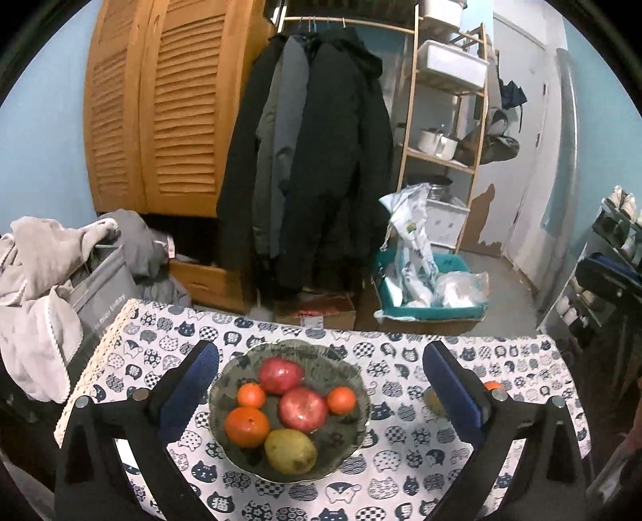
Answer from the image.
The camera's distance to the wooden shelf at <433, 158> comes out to 72.1 centimeters.
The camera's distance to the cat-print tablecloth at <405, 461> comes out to 26.5 centimeters.
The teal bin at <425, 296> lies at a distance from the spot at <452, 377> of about 63.9 centimeters.
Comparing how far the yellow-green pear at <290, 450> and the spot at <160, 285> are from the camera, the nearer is the yellow-green pear at <290, 450>.
